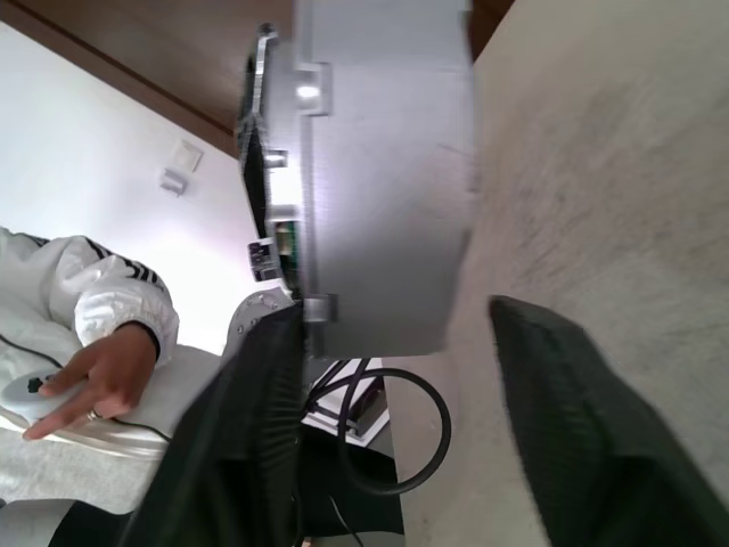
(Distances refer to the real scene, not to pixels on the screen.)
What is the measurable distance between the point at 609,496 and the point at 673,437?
12mm

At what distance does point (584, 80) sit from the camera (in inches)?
12.97

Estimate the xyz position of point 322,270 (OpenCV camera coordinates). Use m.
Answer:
(-0.007, -0.001, 0.086)

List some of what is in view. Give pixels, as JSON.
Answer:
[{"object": "thin dark plate", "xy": [256, 148]}]

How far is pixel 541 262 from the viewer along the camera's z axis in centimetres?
27.1

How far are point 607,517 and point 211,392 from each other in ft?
0.202

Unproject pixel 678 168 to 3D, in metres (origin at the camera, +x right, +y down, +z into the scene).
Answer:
(0.153, -0.051, 0.214)

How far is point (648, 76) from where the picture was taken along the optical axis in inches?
10.50

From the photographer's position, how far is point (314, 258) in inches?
3.34

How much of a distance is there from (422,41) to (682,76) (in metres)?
0.238

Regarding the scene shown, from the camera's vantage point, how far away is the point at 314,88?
8.0 cm

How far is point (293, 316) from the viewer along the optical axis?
0.279 ft

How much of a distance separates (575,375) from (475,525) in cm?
18.0

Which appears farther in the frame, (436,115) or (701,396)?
(701,396)

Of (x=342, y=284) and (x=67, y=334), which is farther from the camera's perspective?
(x=67, y=334)

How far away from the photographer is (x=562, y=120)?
0.330m

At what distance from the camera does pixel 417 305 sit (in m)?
0.090

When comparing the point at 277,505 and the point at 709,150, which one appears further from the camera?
the point at 709,150
